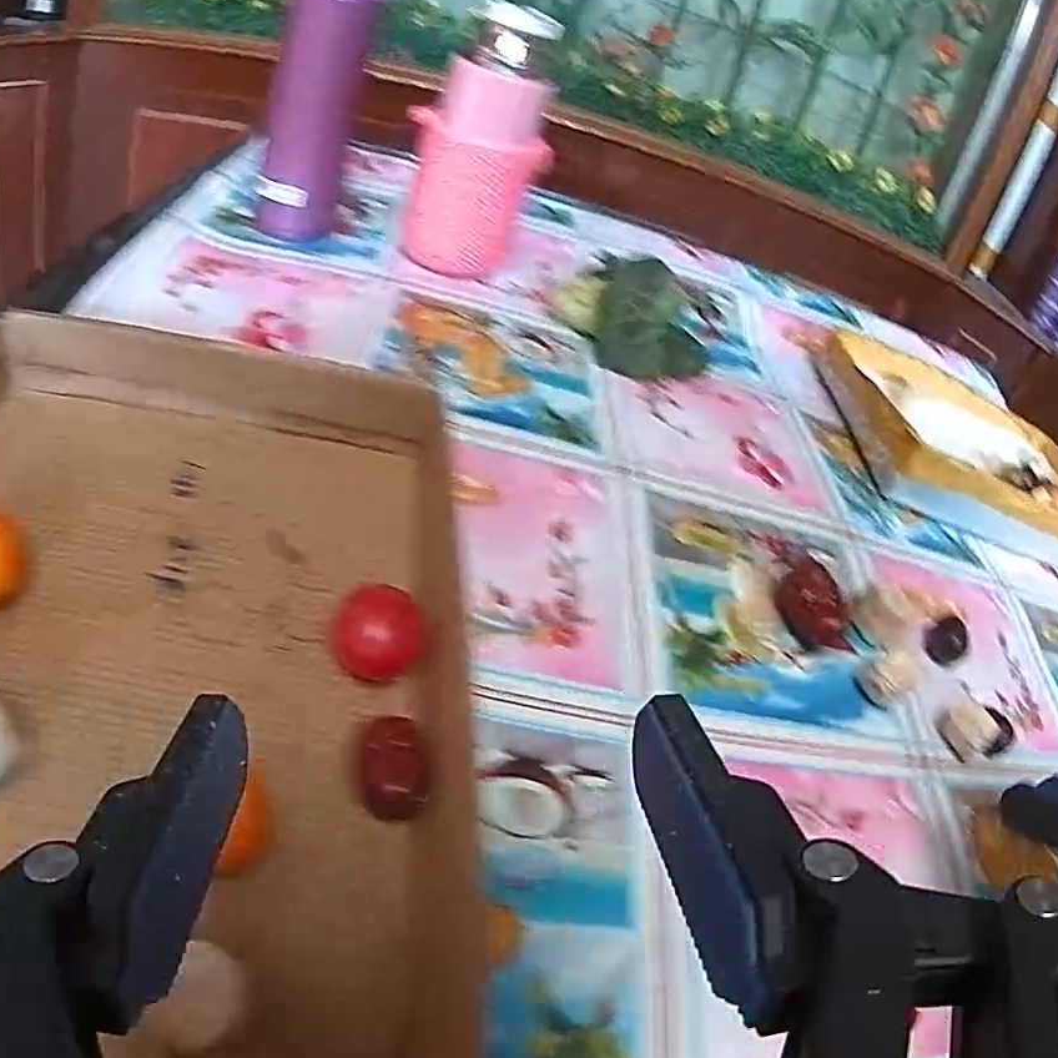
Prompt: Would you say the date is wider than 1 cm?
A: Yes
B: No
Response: A: Yes

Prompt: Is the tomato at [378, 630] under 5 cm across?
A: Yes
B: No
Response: A: Yes

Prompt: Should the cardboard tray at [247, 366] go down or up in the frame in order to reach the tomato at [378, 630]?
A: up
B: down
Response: B: down

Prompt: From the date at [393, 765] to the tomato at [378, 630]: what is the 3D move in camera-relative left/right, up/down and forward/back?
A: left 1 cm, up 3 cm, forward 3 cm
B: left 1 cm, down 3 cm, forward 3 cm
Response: A: left 1 cm, up 3 cm, forward 3 cm

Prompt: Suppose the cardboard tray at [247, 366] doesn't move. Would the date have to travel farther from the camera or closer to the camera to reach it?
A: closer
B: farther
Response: B: farther

